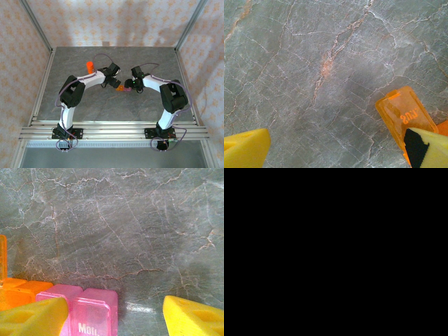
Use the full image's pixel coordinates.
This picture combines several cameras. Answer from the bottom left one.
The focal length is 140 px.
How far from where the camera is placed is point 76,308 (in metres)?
0.09

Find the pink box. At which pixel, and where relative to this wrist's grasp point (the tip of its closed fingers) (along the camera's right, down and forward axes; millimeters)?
[94, 308], offset (-13, 2, -4)

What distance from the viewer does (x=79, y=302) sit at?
91 mm

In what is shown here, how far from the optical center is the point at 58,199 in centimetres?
10.4

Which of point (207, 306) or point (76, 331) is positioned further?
point (76, 331)

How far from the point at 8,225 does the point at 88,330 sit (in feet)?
0.38

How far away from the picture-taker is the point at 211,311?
7.0cm

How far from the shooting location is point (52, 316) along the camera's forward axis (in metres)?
0.08

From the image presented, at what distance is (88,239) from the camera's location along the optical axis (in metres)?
0.10

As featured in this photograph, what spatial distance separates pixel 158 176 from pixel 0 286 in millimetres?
140

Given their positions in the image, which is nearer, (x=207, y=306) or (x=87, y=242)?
(x=207, y=306)

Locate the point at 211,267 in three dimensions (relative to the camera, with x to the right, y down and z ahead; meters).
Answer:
(0.059, 0.010, 0.082)

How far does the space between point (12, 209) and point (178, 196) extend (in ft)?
0.43

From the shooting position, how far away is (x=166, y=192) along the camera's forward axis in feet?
0.27

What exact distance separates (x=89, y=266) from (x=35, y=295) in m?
0.04

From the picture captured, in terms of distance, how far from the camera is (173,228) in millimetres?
84

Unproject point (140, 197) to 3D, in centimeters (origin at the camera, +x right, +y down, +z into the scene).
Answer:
(1.7, -3.4, 8.6)

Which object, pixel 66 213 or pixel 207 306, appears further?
pixel 66 213
